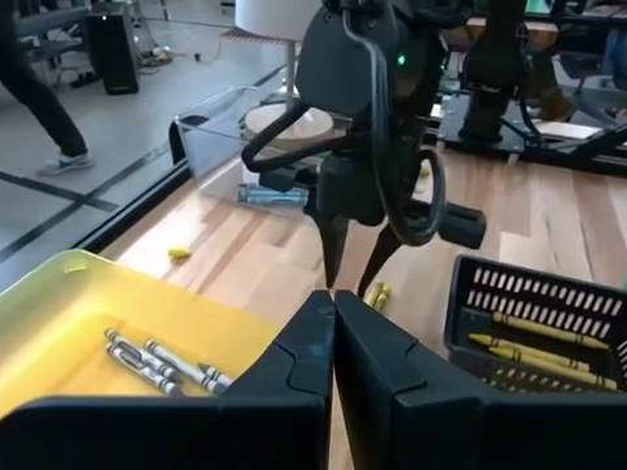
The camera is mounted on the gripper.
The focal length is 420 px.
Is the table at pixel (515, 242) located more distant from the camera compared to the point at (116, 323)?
Yep
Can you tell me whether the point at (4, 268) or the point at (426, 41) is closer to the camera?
The point at (426, 41)
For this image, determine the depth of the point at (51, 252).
179.2 cm
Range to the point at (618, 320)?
36.6 cm
